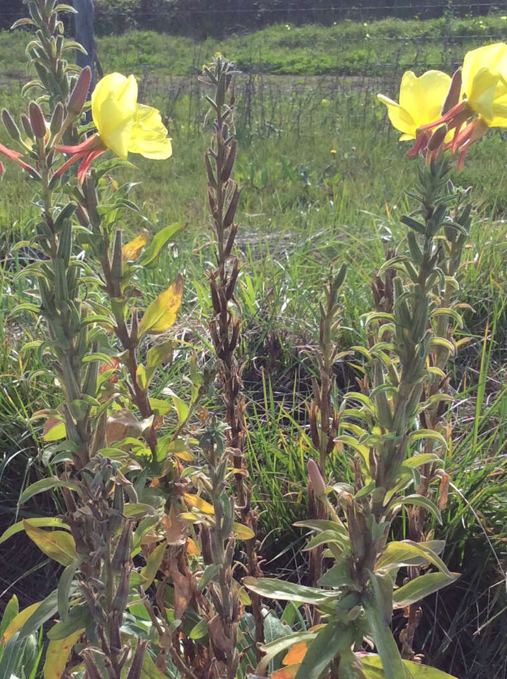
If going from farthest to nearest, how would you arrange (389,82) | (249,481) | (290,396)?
(389,82) > (290,396) > (249,481)

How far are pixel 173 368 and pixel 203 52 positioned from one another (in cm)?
1132

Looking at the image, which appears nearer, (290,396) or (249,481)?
(249,481)

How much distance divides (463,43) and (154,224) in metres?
11.1

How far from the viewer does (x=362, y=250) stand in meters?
3.66

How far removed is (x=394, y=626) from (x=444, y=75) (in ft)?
5.19

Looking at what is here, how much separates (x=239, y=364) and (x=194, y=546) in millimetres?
438

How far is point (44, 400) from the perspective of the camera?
2626 mm

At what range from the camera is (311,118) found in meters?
7.38

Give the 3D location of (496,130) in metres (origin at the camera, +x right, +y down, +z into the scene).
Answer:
(1.67, -1.43, 6.30)

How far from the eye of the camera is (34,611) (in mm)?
1269

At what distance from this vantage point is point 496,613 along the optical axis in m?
2.10

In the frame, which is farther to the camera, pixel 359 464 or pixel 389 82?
pixel 389 82

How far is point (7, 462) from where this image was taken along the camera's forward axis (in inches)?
99.8

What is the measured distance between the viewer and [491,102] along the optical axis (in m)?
1.04

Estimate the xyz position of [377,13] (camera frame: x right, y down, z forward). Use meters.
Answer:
(2.17, -5.68, 16.07)

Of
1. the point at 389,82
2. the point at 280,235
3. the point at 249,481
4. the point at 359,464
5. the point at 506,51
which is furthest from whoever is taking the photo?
the point at 389,82

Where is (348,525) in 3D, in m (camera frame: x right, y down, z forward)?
(0.13, 0.26, 1.24)

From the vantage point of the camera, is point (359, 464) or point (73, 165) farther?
point (359, 464)

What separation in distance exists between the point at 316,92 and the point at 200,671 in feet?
27.4

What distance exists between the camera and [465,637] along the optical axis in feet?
7.23

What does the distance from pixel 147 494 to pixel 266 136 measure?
5.56 metres

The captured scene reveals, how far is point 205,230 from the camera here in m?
3.77
